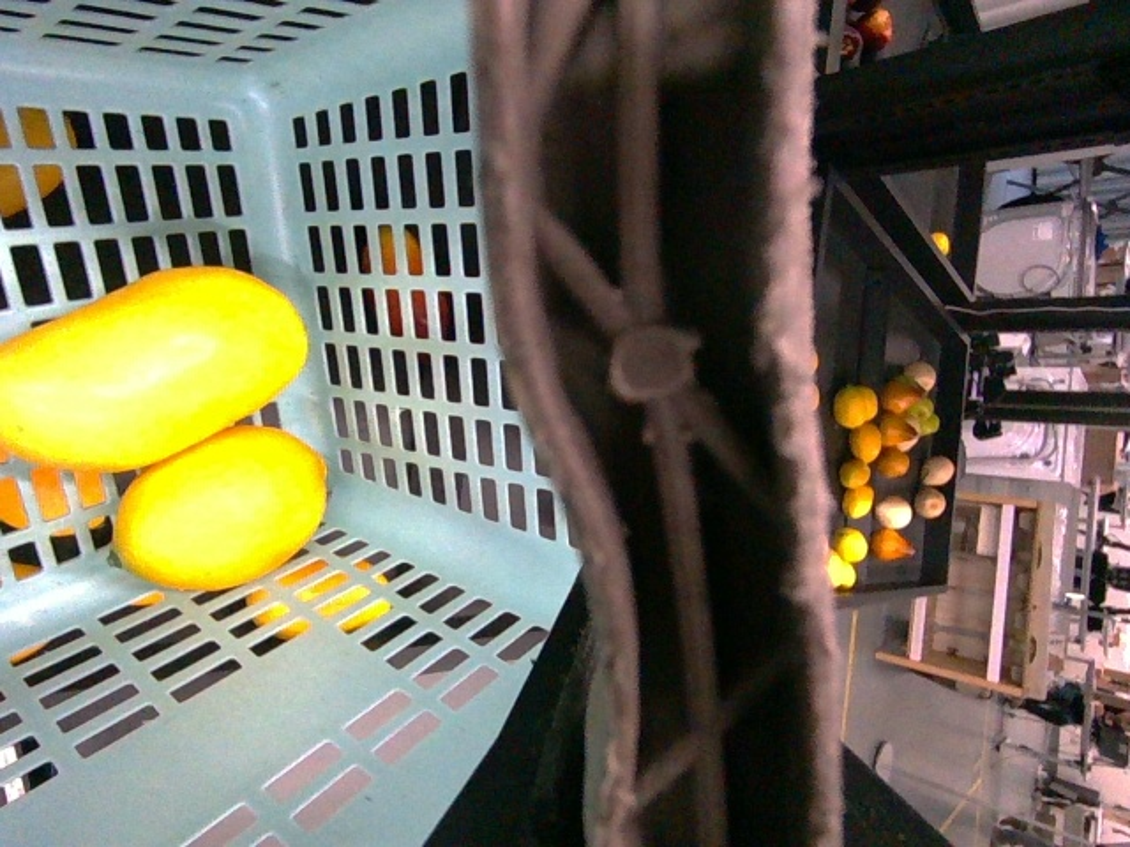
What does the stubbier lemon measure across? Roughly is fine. 0.06 metres
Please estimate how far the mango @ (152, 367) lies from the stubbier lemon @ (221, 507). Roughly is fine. 0.06 metres
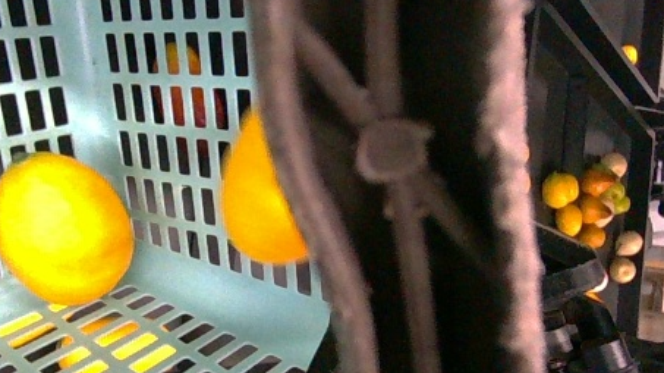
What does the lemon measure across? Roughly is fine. 0.08 metres
